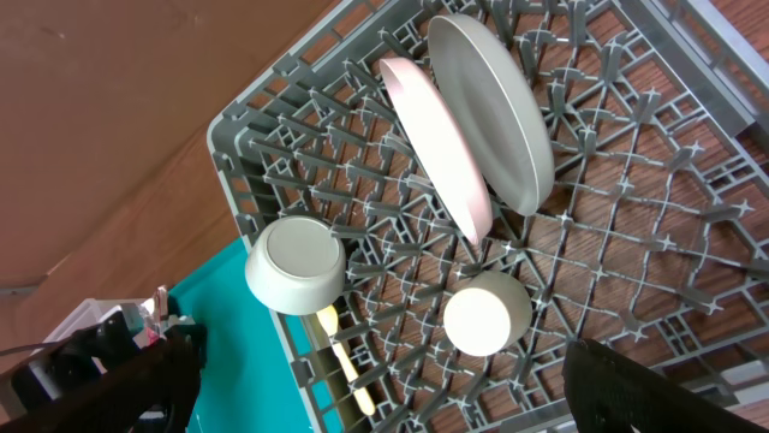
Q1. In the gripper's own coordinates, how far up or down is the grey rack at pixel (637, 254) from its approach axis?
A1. 11.5 cm down

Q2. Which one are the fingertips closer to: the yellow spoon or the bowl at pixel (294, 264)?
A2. the bowl

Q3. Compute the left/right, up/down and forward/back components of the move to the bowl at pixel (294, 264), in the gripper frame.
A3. 9.4 cm left / 15.1 cm down / 28.6 cm forward

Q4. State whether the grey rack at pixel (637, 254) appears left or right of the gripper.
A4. right

